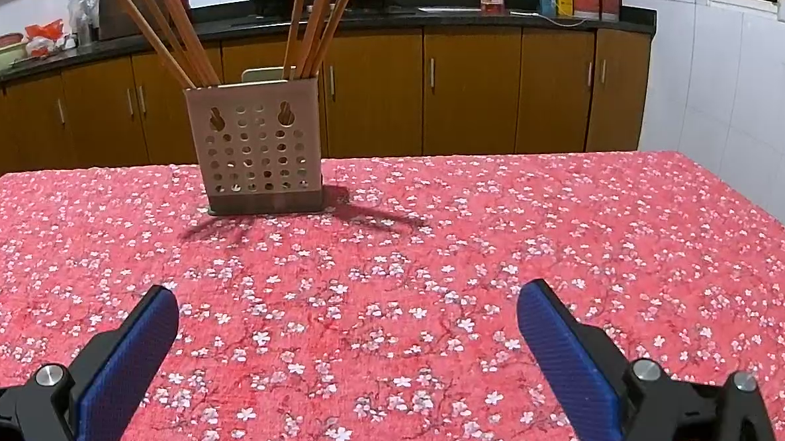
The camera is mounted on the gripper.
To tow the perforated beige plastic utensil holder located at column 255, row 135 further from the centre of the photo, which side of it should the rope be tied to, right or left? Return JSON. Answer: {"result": "left"}
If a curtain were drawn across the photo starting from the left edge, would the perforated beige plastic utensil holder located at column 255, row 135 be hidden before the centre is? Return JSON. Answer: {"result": "yes"}
